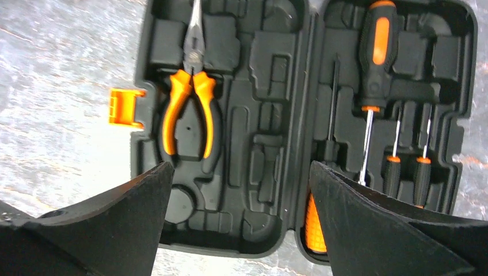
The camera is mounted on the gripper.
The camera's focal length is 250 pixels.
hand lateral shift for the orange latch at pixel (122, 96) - Left by 0.117m
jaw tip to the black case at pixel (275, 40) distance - 0.132m
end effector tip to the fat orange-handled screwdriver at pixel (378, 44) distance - 0.170m
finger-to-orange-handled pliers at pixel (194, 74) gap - 0.117m
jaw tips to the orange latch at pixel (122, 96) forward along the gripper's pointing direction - 0.106m
